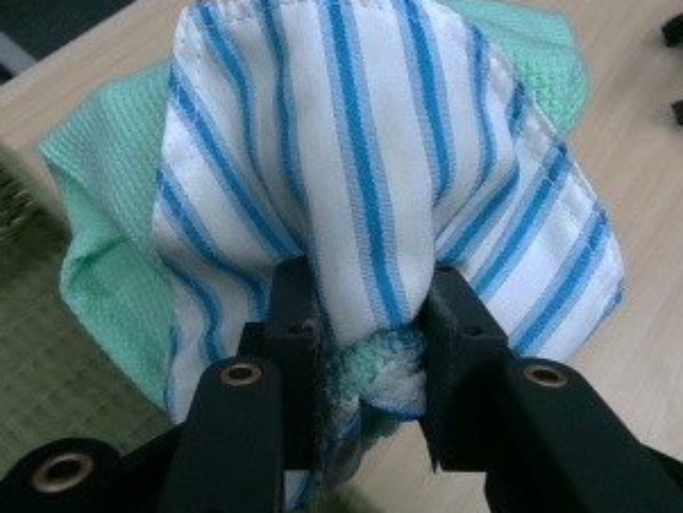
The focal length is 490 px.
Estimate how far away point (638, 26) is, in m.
0.437
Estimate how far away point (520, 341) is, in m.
0.106
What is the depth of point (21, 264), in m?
0.325
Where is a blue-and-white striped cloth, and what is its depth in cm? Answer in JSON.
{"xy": [364, 150], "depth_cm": 8.8}
